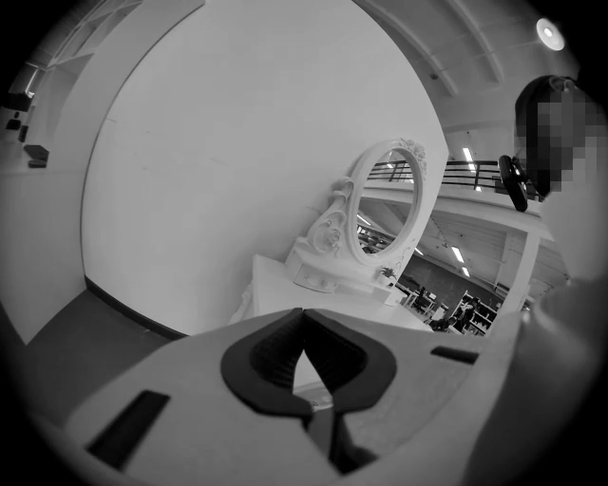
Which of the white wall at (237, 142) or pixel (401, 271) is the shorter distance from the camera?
white wall at (237, 142)
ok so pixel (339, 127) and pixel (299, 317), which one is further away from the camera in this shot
pixel (339, 127)
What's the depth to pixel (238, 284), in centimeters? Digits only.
56.5
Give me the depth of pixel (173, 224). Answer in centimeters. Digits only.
42.1
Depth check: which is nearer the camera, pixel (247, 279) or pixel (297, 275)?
pixel (297, 275)
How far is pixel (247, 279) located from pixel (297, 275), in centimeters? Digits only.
25.8
